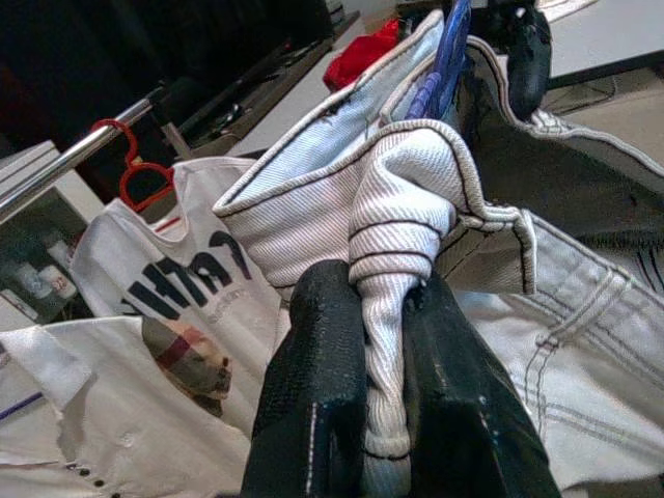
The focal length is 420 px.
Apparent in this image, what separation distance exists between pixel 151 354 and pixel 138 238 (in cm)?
22.9

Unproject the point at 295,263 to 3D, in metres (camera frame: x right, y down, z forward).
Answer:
(-0.010, 0.002, 0.108)

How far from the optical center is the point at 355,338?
0.064 m

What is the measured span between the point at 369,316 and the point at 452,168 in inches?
1.31

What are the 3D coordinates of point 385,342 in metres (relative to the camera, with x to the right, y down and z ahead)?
(0.008, 0.014, 0.067)

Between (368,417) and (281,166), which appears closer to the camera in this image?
(368,417)

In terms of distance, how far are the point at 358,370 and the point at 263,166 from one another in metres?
0.073

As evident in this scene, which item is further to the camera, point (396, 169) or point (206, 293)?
point (206, 293)

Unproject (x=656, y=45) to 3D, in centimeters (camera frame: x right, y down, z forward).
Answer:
(47.6, -31.2, 61.0)

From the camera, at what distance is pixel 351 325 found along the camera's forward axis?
67 millimetres

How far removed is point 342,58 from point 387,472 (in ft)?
2.820

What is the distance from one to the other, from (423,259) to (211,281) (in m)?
0.701

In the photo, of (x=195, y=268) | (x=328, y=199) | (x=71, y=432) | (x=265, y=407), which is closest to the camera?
(x=265, y=407)

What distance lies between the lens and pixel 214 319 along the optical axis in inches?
29.40

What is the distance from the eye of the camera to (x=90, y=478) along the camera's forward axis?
509 mm

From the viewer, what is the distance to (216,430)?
583mm

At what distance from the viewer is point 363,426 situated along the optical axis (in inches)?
2.28

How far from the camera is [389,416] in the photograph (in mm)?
63

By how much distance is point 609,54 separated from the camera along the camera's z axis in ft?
2.096

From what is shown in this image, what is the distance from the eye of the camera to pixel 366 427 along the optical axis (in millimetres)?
62

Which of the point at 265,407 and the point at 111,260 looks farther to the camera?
the point at 111,260

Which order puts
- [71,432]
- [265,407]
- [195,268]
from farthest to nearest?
[195,268]
[71,432]
[265,407]

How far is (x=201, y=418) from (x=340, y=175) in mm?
556
